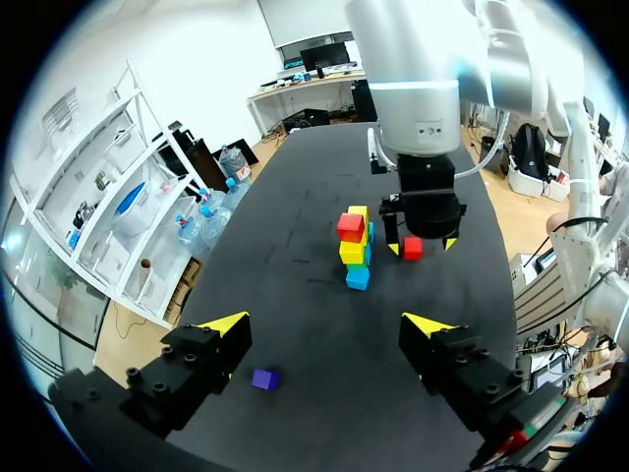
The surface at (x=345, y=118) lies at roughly 259.1 cm from the camera.
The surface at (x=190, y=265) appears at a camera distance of 148.1 cm.
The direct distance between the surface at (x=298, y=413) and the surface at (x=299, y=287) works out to 22.6 cm.
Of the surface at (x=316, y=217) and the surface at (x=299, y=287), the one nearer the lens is the surface at (x=299, y=287).
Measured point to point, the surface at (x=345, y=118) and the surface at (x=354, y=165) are 255.8 cm apart.
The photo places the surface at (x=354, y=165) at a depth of 55.6 cm.
